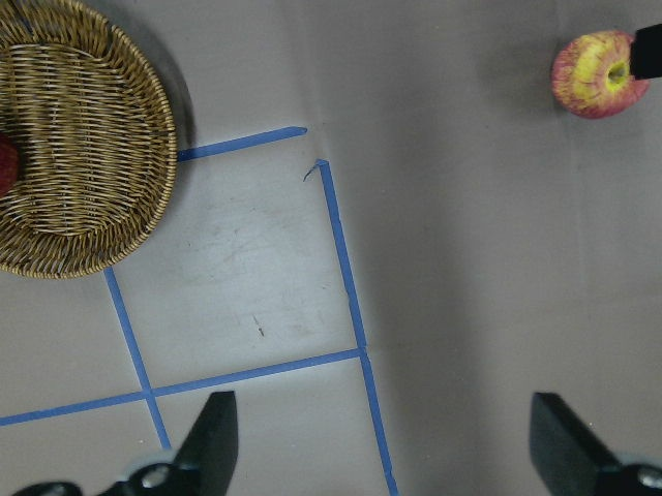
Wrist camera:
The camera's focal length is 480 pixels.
> What is the depth value of point x=359, y=279 (mm)? Reply in plain English.
Roughly 496 mm from the viewpoint.
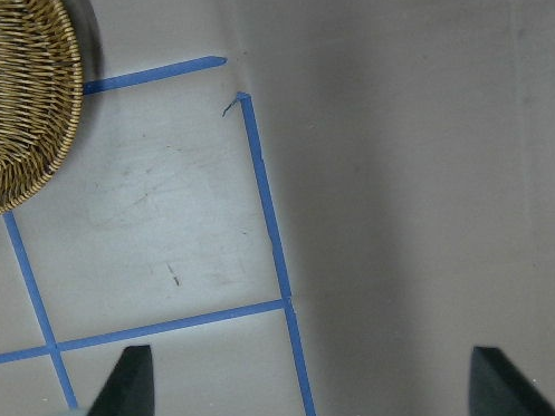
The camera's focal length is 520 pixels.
> What is the depth value of point x=122, y=174 (mm)? Reply in plain English.
Roughly 470 mm from the viewpoint.
